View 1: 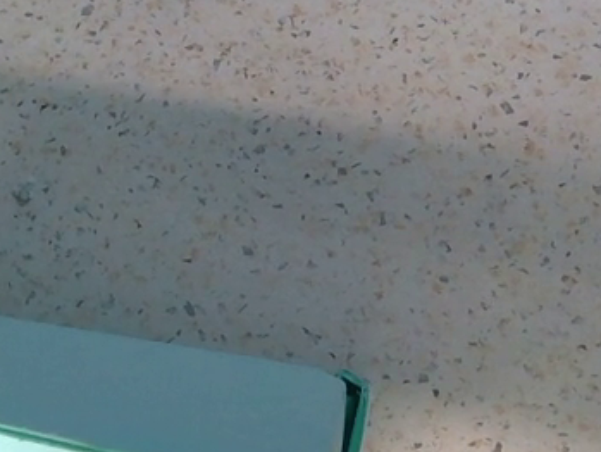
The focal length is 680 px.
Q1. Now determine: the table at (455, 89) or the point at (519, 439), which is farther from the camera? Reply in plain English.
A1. The more distant is the table at (455, 89).

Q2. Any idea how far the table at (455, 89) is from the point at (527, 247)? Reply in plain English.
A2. 59 millimetres or so.

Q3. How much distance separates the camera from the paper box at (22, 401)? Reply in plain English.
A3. 101 millimetres.

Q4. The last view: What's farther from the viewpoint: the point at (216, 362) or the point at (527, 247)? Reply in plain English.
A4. The point at (527, 247), I'd say.

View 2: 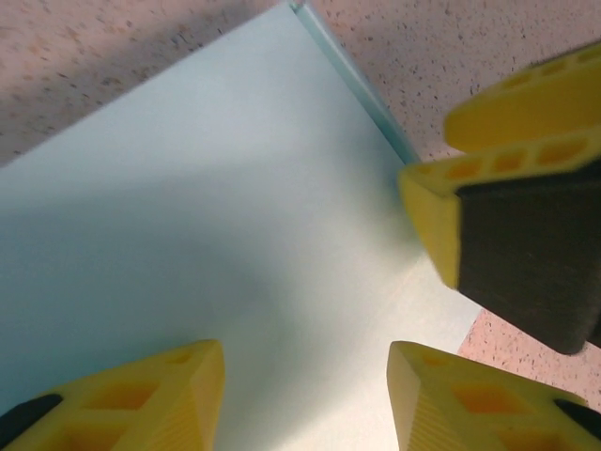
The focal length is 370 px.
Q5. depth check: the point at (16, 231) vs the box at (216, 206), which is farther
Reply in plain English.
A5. The box at (216, 206) is more distant.

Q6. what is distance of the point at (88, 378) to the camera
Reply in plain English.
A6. Approximately 69 millimetres.

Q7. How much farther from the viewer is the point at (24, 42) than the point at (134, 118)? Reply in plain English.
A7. Close to 26 millimetres.

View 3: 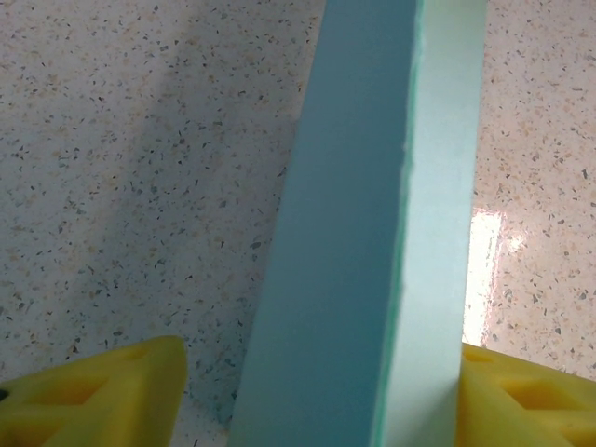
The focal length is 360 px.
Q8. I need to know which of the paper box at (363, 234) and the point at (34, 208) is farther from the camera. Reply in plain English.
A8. The point at (34, 208) lies farther out.

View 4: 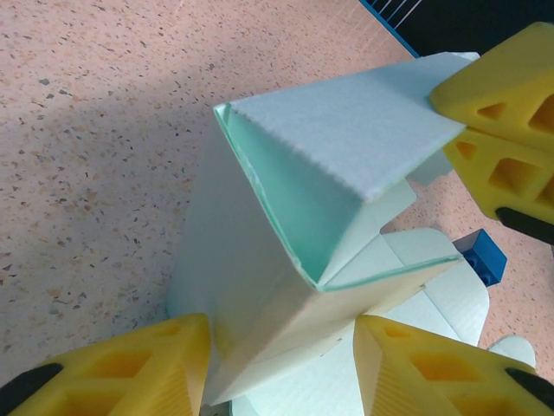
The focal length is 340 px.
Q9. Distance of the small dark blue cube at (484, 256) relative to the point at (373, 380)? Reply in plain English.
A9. It comes to 224 millimetres.

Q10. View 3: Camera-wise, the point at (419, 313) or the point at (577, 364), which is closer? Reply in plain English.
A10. I'd say the point at (419, 313).

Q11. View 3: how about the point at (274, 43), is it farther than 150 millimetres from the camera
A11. Yes

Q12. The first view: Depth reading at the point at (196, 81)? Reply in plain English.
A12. About 239 millimetres.

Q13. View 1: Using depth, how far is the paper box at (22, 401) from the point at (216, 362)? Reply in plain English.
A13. 32 millimetres

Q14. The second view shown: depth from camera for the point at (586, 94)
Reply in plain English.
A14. That's 120 millimetres.

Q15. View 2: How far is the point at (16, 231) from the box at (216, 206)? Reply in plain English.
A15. 48 millimetres

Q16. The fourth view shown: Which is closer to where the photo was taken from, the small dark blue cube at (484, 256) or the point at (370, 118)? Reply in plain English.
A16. The point at (370, 118), by the look of it.

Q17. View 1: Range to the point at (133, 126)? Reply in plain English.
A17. The point at (133, 126) sits about 237 millimetres away.

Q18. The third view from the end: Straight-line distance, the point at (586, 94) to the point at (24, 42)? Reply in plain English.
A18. About 191 millimetres.

